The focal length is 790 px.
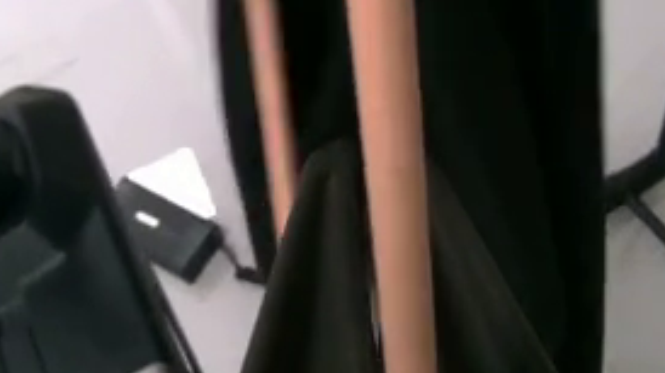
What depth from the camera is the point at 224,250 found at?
1.245m

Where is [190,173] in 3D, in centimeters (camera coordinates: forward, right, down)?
(133.6, -24.1, -2.3)

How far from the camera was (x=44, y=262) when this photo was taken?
437 mm

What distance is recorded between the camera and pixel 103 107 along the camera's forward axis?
1.452 metres

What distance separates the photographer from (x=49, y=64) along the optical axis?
1534mm

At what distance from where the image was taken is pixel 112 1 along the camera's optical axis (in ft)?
5.185

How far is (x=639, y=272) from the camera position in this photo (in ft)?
3.640

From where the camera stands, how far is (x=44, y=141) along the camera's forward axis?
470 millimetres

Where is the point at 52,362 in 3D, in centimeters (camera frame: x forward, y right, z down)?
(40.9, -14.7, 9.2)

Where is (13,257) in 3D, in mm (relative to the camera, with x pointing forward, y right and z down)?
(439, -180, 40)

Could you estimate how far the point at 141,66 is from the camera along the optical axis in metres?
1.478

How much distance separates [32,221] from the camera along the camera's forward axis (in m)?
0.445
